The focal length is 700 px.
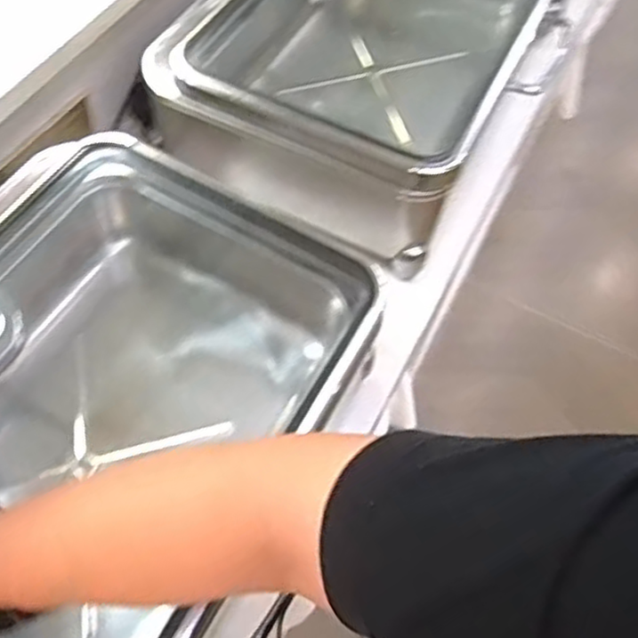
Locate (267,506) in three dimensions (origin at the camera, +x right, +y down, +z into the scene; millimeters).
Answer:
(-24, 86, 327)

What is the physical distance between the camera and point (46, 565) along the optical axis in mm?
358

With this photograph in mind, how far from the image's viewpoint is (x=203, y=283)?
2.584 ft

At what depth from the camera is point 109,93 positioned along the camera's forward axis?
2.899 ft

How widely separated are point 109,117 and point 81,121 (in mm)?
50

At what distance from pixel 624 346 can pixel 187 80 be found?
1625mm

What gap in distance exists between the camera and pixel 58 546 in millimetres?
357

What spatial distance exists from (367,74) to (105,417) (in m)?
0.620

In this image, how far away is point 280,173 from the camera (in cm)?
87.8

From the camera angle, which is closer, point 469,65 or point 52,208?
point 52,208

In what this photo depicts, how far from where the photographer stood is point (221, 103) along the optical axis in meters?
0.801

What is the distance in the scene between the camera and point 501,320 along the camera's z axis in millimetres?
1819

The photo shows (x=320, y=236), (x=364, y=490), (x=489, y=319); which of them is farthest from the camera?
(x=489, y=319)

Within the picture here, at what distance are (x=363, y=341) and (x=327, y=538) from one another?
0.336 m

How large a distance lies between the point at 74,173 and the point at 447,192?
0.412 m

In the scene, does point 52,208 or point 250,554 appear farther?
point 52,208

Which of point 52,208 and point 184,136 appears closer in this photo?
point 52,208

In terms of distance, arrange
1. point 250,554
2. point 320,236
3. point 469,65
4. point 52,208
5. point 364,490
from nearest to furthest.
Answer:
1. point 364,490
2. point 250,554
3. point 52,208
4. point 320,236
5. point 469,65

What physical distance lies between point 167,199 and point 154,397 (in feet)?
0.679

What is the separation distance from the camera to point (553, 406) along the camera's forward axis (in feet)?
5.961

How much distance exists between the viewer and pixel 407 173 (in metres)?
0.749

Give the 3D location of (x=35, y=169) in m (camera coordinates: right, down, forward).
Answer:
(-0.294, -0.154, 0.689)

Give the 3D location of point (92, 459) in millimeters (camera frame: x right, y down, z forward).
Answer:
(-222, 137, 674)
